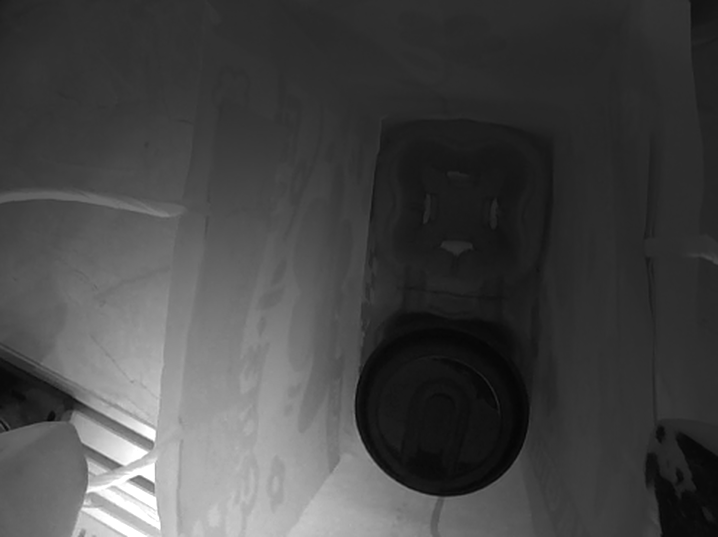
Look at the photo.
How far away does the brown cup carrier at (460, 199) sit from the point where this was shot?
0.38 m
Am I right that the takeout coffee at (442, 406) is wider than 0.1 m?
Nope
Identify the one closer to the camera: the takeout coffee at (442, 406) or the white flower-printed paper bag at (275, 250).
The white flower-printed paper bag
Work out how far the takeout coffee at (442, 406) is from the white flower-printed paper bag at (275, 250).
0.12 m
